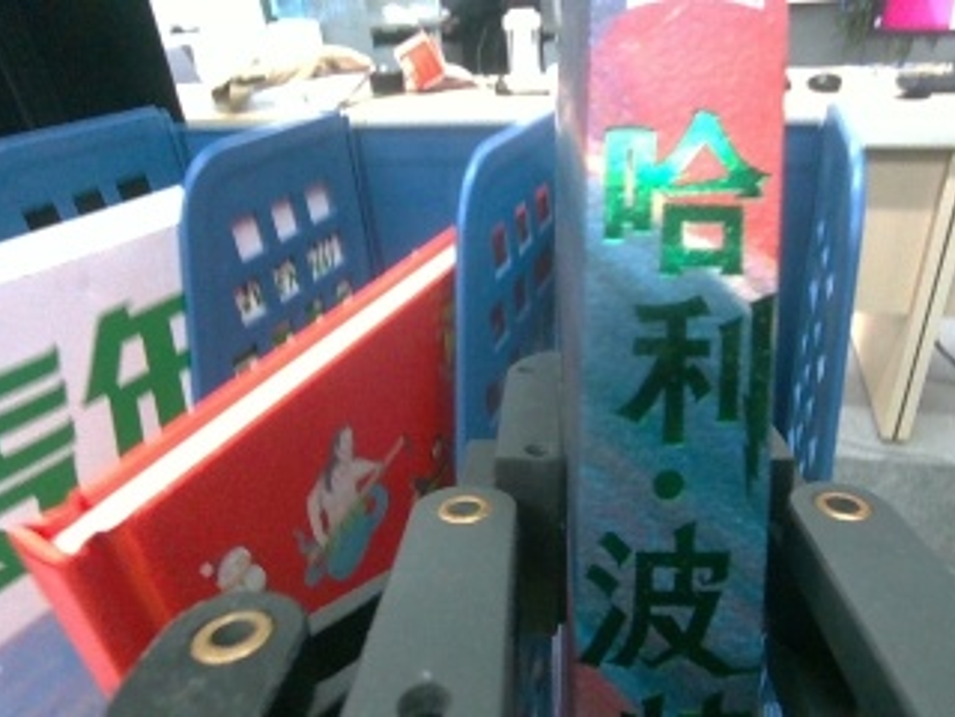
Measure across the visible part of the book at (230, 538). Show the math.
Actual span ≈ 9.0 cm
Edge pixels: (78, 644), (449, 388)
Span in pixels = sqrt((449 - 78)^2 + (644 - 388)^2) = 451 px
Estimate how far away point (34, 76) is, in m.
1.062
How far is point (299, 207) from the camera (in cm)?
21.5
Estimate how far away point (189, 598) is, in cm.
9.7
